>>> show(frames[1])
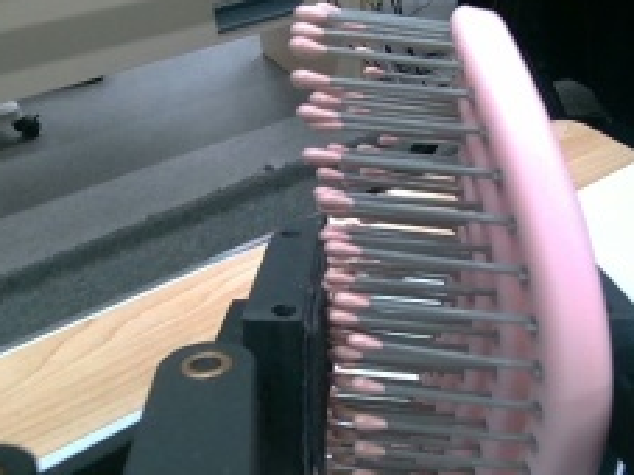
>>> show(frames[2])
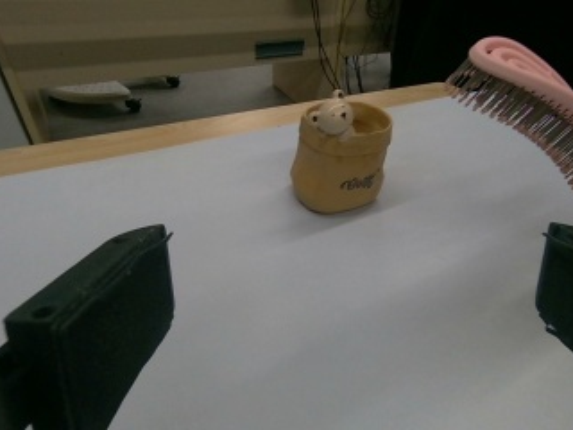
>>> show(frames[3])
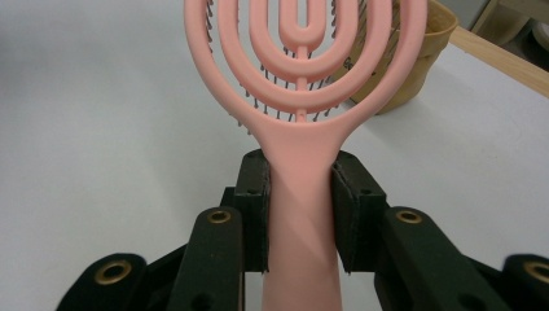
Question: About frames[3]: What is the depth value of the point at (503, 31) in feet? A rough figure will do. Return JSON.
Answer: {"answer_ft": 5}

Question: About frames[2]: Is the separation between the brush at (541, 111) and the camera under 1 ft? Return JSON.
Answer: {"answer": true}

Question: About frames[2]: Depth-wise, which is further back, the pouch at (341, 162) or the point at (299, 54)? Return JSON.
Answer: {"answer": "point at (299, 54)"}

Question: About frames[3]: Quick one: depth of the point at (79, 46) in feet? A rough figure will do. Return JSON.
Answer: {"answer_ft": 1}

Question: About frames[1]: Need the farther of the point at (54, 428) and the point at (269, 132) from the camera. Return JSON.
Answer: {"answer": "point at (269, 132)"}

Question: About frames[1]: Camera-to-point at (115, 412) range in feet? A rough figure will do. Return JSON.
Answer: {"answer_ft": 1}

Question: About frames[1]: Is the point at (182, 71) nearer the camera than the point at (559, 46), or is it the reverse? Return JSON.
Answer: {"answer": "point at (559, 46)"}

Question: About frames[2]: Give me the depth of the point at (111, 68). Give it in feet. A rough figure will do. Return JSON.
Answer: {"answer_ft": 4}

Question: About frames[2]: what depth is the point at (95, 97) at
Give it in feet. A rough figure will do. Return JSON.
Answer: {"answer_ft": 6}

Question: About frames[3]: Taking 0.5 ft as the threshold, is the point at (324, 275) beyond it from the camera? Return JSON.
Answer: {"answer": false}

